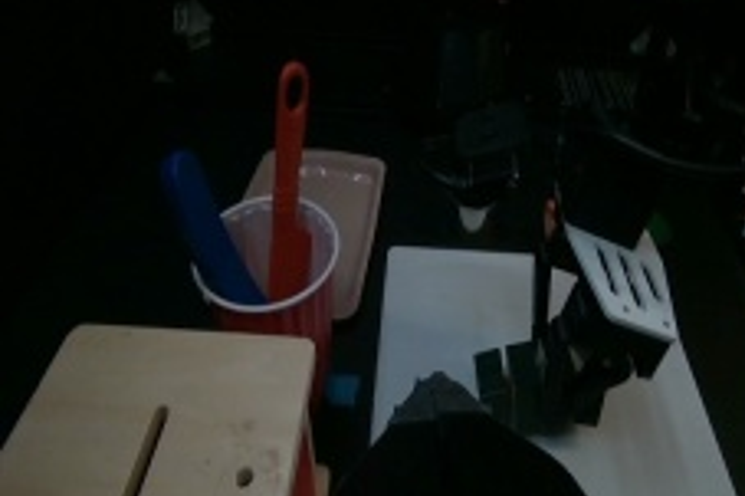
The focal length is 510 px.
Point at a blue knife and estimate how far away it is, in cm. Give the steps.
Location: (191, 221)
Edges: (188, 243), (220, 227)
Apparent span = sqrt((220 - 188)**2 + (243 - 227)**2) = 36 px
Actual span ~ 1.8 cm
Depth = focal length * actual span / apparent span = 510 * 1.8 / 36 = 25.5 cm
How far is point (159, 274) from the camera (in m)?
0.47
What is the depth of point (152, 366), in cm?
25.6
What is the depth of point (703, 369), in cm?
40.6
